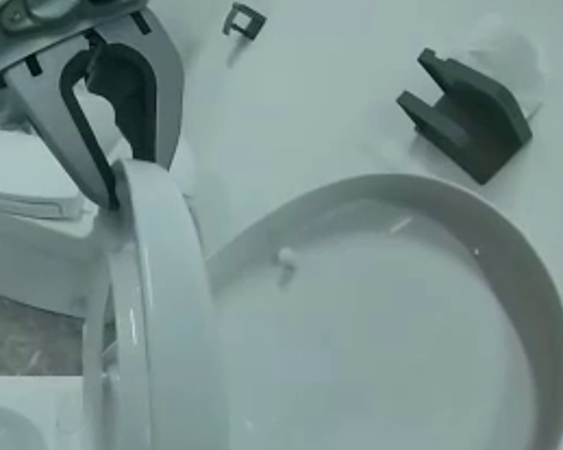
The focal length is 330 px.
[INFO] distance camera to pixel (x=316, y=288): 33.2 centimeters.
[INFO] distance camera to pixel (x=14, y=366): 69.4 centimeters.
[INFO] distance camera to pixel (x=429, y=364): 24.1 centimeters.
[INFO] distance camera to pixel (x=311, y=107): 87.7 centimeters.
